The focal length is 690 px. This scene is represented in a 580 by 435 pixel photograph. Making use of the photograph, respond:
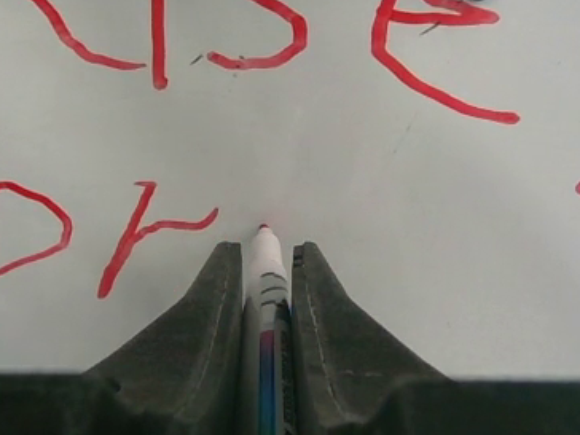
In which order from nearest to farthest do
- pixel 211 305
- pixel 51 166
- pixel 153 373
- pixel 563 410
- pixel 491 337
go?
1. pixel 563 410
2. pixel 153 373
3. pixel 211 305
4. pixel 51 166
5. pixel 491 337

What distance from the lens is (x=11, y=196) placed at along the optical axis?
7.96 inches

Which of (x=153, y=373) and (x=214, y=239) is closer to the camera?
(x=153, y=373)

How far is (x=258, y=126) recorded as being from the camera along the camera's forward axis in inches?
7.10

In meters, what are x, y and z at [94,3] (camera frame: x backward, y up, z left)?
(-0.162, 0.052, 0.047)

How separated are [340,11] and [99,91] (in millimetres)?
66

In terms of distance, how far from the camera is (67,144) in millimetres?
189

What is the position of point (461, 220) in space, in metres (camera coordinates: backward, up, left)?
(-0.193, -0.001, -0.047)

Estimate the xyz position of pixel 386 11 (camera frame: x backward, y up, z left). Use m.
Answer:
(-0.158, 0.048, -0.022)

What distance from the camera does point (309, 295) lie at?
0.361 ft

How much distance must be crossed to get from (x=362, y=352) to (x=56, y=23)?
121 mm

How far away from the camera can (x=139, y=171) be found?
7.60 inches

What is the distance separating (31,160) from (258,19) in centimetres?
7.9

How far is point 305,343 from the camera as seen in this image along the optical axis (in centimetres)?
9.2

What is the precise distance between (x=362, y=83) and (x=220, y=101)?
0.037 m

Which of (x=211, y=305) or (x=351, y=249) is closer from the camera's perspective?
(x=211, y=305)

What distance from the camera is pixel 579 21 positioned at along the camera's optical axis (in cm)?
15.5

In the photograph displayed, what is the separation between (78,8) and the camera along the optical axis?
0.536 feet

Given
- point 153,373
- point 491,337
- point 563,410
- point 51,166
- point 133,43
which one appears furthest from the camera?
point 491,337

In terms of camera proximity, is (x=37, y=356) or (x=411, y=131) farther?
(x=37, y=356)

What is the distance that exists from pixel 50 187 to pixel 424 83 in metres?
0.110

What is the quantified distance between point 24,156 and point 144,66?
0.159ft

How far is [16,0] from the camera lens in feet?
0.536
